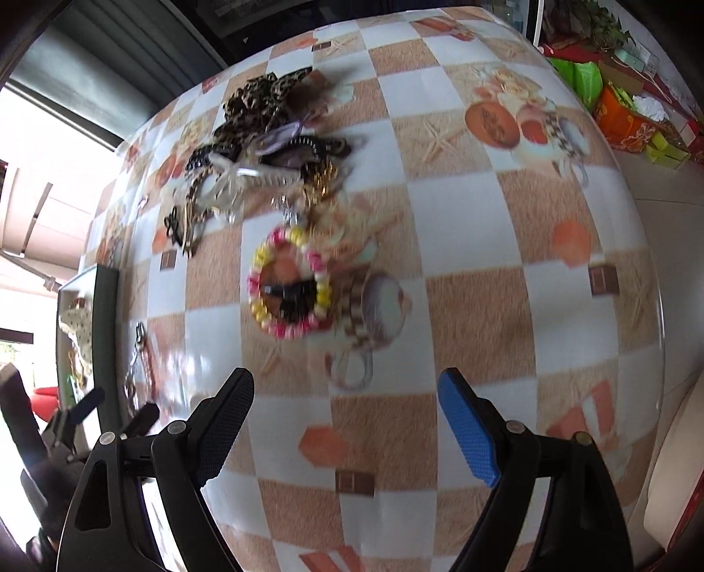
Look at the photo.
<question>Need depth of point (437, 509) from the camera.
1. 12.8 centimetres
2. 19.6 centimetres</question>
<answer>1</answer>
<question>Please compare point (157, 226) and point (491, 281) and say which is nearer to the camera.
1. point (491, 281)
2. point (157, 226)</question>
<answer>1</answer>
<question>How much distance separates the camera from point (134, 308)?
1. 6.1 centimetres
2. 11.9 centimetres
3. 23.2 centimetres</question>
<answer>3</answer>
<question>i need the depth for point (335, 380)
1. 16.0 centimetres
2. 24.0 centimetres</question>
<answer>1</answer>
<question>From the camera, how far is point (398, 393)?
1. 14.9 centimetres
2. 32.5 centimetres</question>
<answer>1</answer>
